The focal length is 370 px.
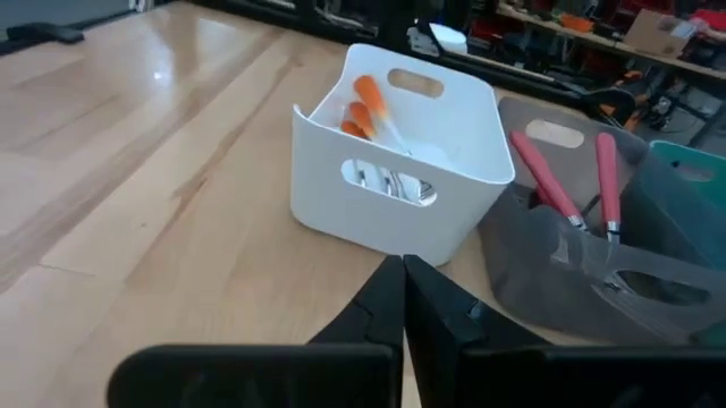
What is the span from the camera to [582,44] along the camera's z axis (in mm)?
2878

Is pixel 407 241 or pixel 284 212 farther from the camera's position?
pixel 284 212

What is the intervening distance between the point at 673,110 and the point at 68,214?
4.341m

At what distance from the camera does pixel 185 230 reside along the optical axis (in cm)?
22.6

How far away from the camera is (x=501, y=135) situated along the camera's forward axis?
0.257 m

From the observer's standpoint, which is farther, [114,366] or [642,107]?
[642,107]

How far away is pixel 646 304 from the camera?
0.204m

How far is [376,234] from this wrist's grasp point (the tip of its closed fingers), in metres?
0.129

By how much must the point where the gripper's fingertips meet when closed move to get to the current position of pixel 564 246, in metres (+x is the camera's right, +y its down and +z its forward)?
(0.095, 0.004, 0.084)

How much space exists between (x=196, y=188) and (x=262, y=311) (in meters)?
0.112

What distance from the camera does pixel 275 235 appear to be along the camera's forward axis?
0.242 metres

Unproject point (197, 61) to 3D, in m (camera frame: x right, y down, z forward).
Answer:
(-0.194, -0.166, 0.424)

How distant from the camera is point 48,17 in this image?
0.424 m

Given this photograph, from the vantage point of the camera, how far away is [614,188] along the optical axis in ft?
1.008

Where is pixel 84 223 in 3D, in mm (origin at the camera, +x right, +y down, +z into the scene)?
(-162, 11, 210)

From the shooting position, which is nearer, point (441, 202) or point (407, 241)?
point (441, 202)

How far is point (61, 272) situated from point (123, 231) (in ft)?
0.120

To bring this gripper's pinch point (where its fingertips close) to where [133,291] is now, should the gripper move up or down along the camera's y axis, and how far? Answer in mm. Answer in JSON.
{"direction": "down", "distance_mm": 26}

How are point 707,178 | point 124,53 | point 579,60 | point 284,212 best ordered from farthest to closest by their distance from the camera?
point 579,60 > point 124,53 > point 707,178 > point 284,212

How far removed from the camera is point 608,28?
2586mm

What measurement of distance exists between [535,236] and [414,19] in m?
0.499

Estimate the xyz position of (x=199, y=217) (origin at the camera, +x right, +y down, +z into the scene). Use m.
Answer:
(-0.107, 0.008, 0.237)

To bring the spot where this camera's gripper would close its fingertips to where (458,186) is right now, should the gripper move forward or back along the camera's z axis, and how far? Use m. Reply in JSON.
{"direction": "forward", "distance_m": 0.091}

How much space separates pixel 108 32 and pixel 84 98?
0.565ft

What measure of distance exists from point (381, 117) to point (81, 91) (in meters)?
0.265

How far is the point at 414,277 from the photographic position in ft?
0.288

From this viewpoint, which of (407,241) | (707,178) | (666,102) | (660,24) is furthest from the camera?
(666,102)
